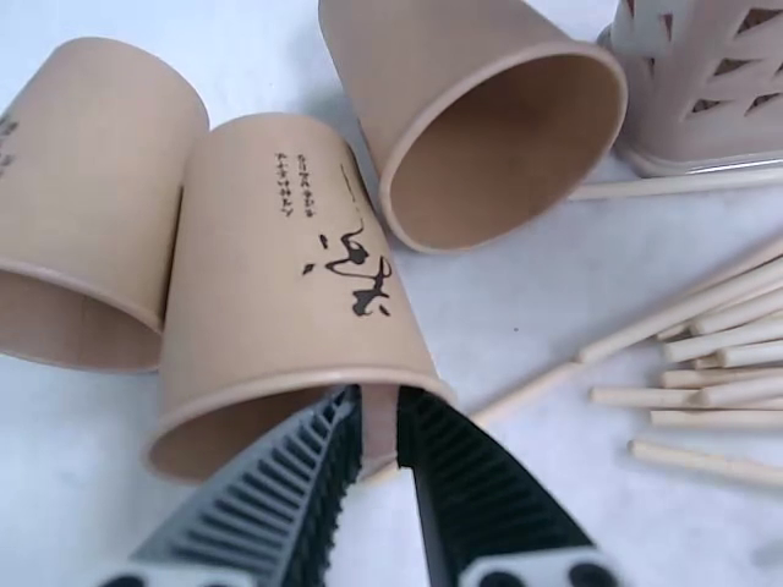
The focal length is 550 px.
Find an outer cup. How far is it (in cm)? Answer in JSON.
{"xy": [102, 129], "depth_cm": 15.2}
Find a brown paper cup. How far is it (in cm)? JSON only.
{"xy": [289, 306], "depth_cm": 11.2}
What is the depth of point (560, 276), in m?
0.179
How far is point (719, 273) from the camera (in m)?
0.173
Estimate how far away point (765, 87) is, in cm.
15.0
